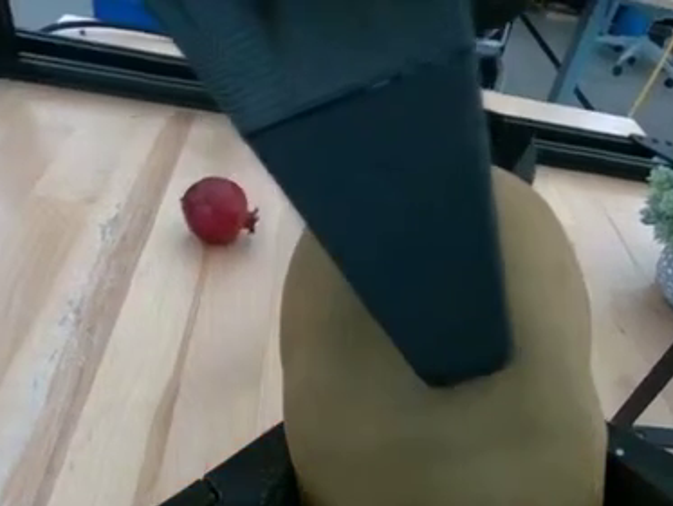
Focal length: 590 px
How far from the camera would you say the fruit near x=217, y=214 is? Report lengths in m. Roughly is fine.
It's about 0.42 metres away.
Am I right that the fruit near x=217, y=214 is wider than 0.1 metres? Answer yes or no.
No
